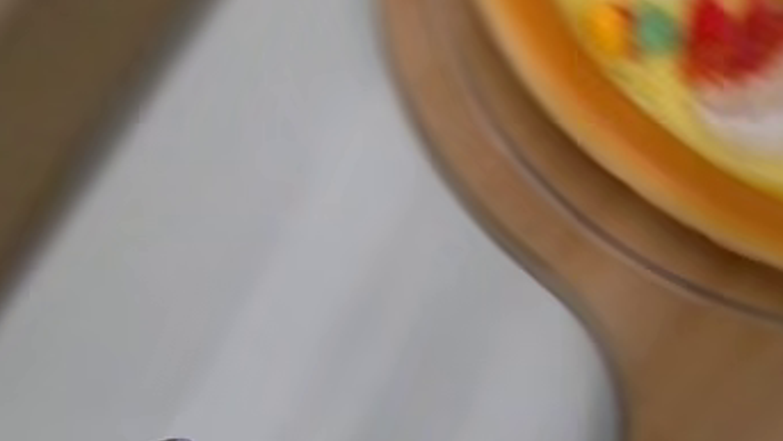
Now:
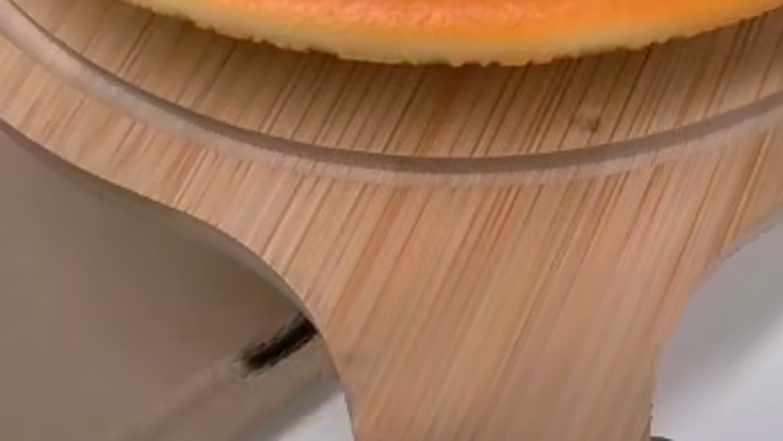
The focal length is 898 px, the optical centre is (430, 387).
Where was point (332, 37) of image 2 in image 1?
moved
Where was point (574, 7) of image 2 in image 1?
moved
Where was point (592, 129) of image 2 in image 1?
moved
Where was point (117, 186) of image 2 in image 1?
moved
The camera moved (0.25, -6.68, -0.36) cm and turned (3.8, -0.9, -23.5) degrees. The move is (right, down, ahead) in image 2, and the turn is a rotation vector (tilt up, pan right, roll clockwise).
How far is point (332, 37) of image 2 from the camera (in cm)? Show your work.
Same point in image 1: it moved, so can't triangulate
Depth by eye ≈ 8.8 cm
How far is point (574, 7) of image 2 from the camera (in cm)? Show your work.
Same point in image 1: it moved, so can't triangulate
Depth by eye ≈ 8.4 cm
